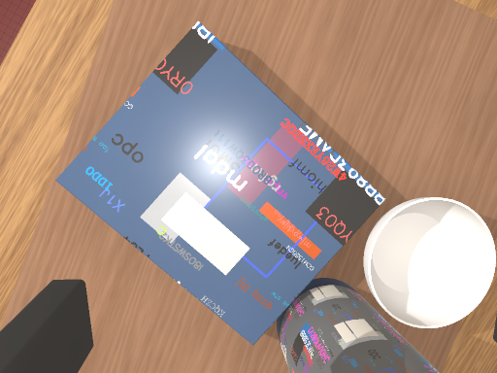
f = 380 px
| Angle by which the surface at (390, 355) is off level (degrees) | 90 |
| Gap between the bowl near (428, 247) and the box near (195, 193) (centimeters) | 0.8 |
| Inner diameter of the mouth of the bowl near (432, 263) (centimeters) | 8.0 |
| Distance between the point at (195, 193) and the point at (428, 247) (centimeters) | 16.3 |
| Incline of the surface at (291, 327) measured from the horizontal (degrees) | 90 |
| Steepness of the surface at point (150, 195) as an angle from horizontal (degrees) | 0 |
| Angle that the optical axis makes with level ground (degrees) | 83 |
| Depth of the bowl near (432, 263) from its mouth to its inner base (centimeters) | 2.6 |
